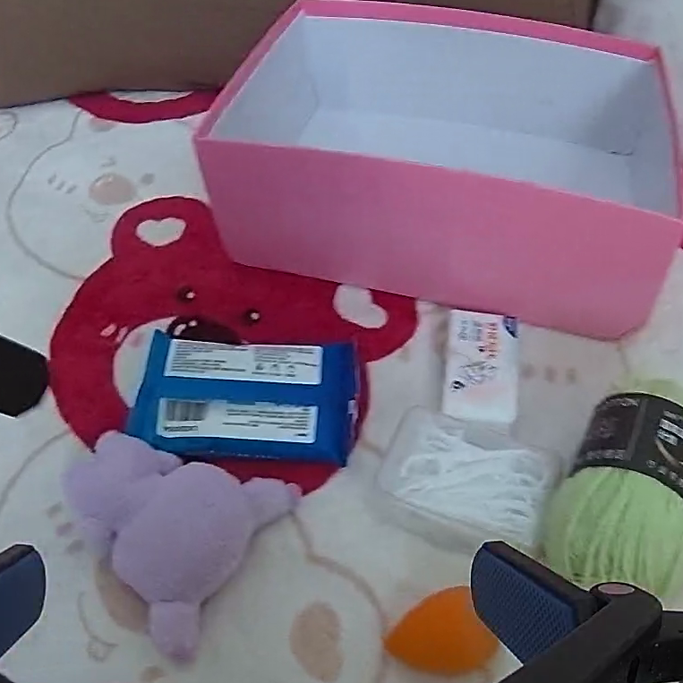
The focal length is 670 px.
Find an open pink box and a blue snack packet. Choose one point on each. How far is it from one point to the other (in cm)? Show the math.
Open pink box: at (433, 228), depth ≈ 35.8 cm
Blue snack packet: at (245, 398), depth ≈ 37.7 cm
Offset in the image plane ≈ 14.3 cm
Depth offset = 37.7 - 35.8 = 1.9 cm
Distance = √(offset in the image plane² + depth offset²) = √(14.3² + 1.9²) = 14.4 cm
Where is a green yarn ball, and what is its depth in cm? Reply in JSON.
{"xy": [626, 510], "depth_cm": 25.0}
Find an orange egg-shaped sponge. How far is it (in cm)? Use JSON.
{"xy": [438, 637], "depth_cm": 27.8}
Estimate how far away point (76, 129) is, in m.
0.597
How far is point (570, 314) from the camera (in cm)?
37.0
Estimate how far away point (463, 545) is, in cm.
31.5
